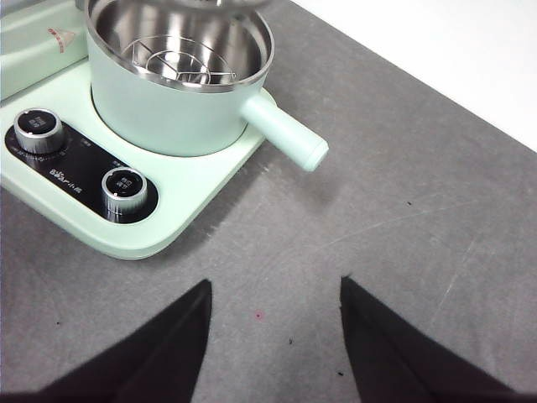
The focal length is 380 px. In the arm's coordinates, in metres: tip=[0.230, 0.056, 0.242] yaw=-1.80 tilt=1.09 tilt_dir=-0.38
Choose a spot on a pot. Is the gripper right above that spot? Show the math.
Pot: at (170, 88)
Going straight down, the gripper lands: below the image
Error right in the image: about -0.063 m
Error up in the image: about 0.190 m
Image right, in the arm's axes = (cos(yaw), sin(yaw)) = (cos(-1.80), sin(-1.80)) = (-0.227, -0.974)
Image up, in the arm's axes = (-sin(yaw), cos(yaw)) = (0.974, -0.227)
Move = error right * image right + error up * image up = -0.063 * (-0.227, -0.974) + 0.190 * (0.974, -0.227) = (0.199, 0.018) m
New position = tip + move = (0.230, 0.056) + (0.199, 0.018) = (0.429, 0.074) m
Distance to move = sqrt(0.199^2 + 0.018^2) = 0.200 m
Lined up (within 0.02 m)? 0.200 >= 0.02, so no
